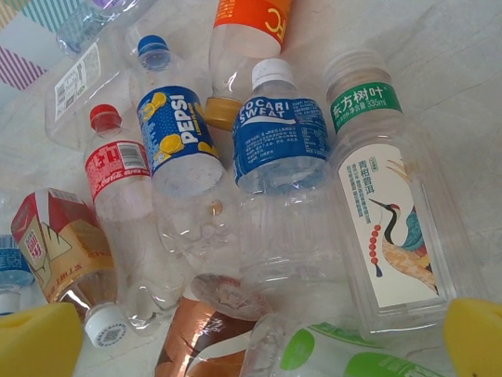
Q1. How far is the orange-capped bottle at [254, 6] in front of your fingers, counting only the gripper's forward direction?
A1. 237 mm

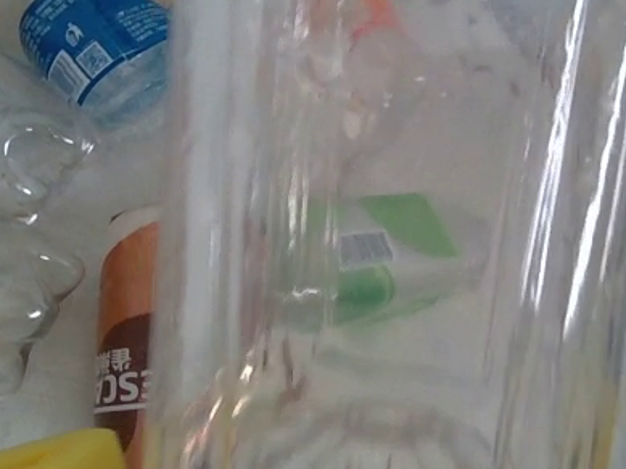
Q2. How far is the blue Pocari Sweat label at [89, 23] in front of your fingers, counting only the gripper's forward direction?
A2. 210 mm

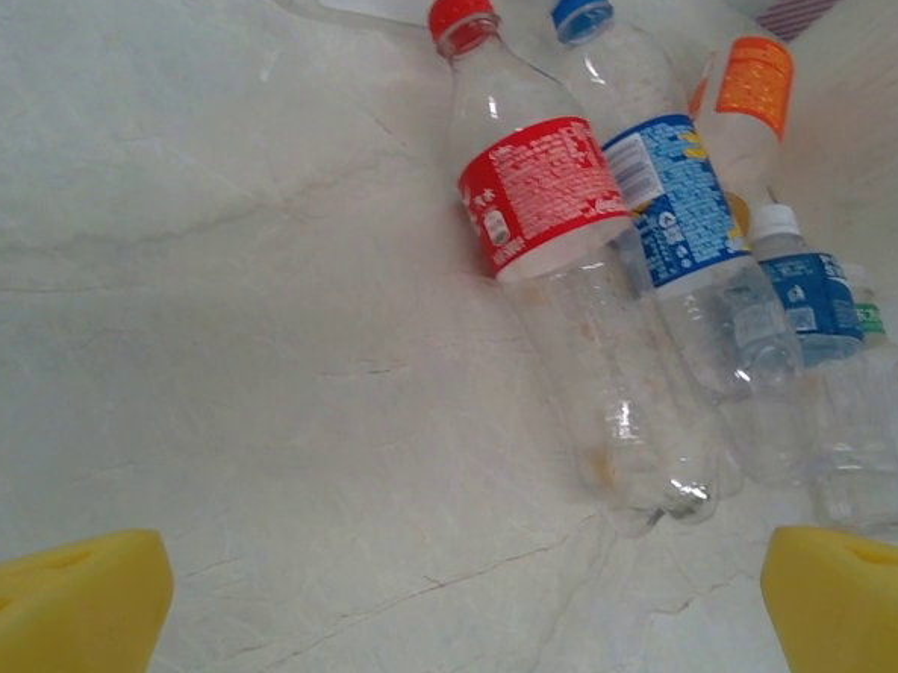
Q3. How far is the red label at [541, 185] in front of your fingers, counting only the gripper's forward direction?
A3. 161 mm

